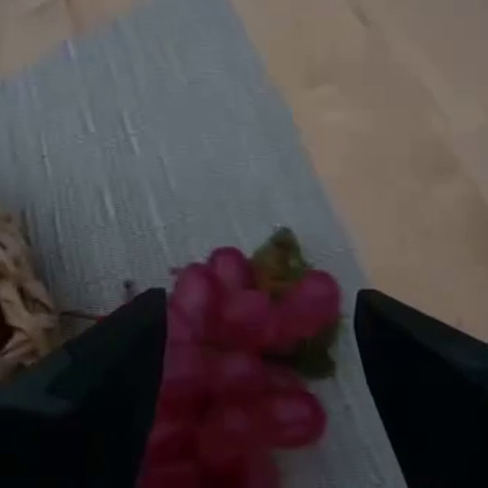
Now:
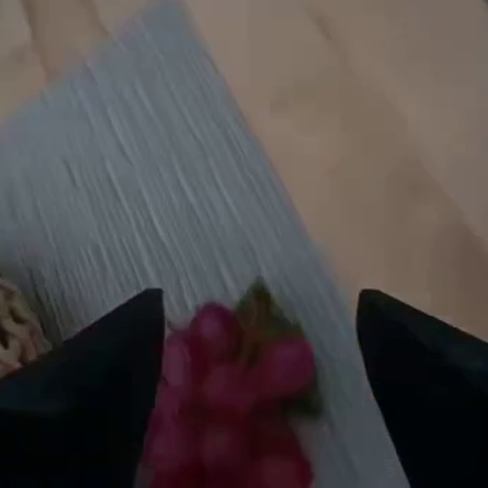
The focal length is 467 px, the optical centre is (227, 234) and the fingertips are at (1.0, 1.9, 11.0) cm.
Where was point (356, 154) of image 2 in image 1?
[382, 127]
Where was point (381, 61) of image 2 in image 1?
[412, 46]
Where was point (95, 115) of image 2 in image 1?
[118, 71]
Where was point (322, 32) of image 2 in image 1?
[357, 16]
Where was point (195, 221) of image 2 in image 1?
[212, 178]
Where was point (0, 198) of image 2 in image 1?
[2, 140]
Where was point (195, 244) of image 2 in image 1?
[209, 196]
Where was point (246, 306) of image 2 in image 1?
[263, 254]
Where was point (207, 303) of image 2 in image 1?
[224, 247]
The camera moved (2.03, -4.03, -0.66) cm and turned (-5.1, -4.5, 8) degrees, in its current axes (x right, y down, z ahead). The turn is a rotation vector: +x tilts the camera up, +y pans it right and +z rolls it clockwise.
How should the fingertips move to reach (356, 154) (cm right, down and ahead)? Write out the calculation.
In image 1: (382, 127)
Lens distortion: small
Corrected for the turn = (382, 127) rotated by (5.1, 4.5, -8) degrees = (408, 54)
Parallax in y = 54 − 154 = -100 px
Pixels from centre = 54 − 234 = -180 px
Depth = (focal length × move down − pixels from centre × move ahead) / parallax = (467 × (-4.03) − (-180) × (-0.66)) / (-100) = (-1882.01 − 118.8) / (-100) = -2000.81 / (-100) = 20.0 cm
Right of the camera = (x − centre x) × depth / focal length = (356 − 227) × 20.0 / 467 = 5.5 cm
Down from the camera = (y − centre y) × depth / focal length = (154 − 234) × 20.0 / 467 = -3.4 cm
From the fingertips = (right, down, depth) − fingertips = (5.5, -3.4, 20.0) − (1.0, 1.9, 11.0) = (4.5, -5.3, 9.0) cm
If I closed now, would that point be between the fingertips? no
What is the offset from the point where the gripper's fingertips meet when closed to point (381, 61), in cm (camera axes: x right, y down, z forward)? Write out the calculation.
In image 1: (412, 46)
Lens distortion: small
Corrected for the turn = (412, 46) rotated by (5.1, 4.5, -8) degrees = (432, -41)
Parallax in y = -41 − 61 = -102 px
Pixels from centre = -41 − 234 = -275 px
Depth = (focal length × move down − pixels from centre × move ahead) / parallax = (467 × (-4.03) − (-275) × (-0.66)) / (-102) = (-1882.01 − 181.5) / (-102) = -2063.51 / (-102) = 20.2 cm
Right of the camera = (x − centre x) × depth / focal length = (381 − 227) × 20.2 / 467 = 6.7 cm
Down from the camera = (y − centre y) × depth / focal length = (61 − 234) × 20.2 / 467 = -7.5 cm
From the fingertips = (right, down, depth) − fingertips = (6.7, -7.5, 20.2) − (1.0, 1.9, 11.0) = (5.7, -9.4, 9.2) cm
If I closed now, would that point be between the fingertips? no
